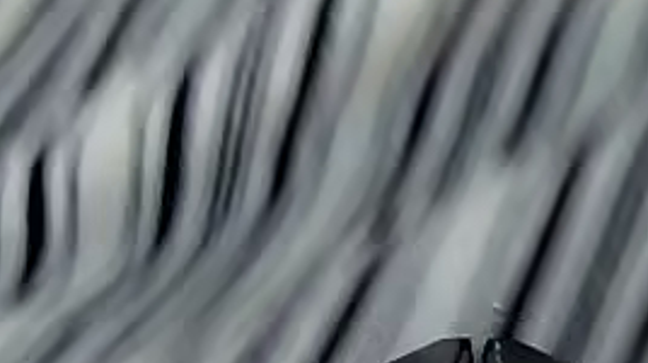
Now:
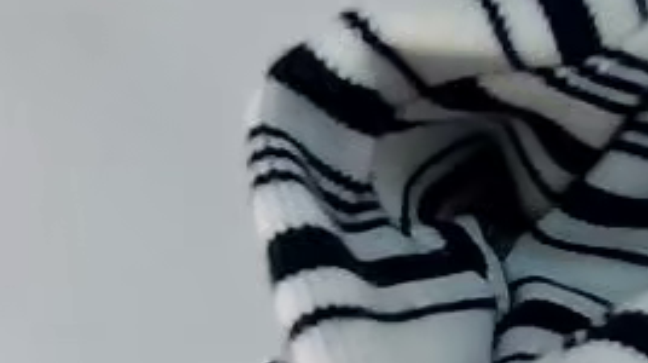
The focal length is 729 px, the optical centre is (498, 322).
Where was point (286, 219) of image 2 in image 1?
moved
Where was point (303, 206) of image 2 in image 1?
moved
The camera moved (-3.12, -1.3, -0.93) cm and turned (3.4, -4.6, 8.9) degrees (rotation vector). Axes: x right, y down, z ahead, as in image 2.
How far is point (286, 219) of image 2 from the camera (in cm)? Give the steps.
Match in image 1: it moved, so can't triangulate
Estimated depth ≈ 7.4 cm
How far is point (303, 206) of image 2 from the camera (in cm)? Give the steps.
Match in image 1: it moved, so can't triangulate
Estimated depth ≈ 7.6 cm
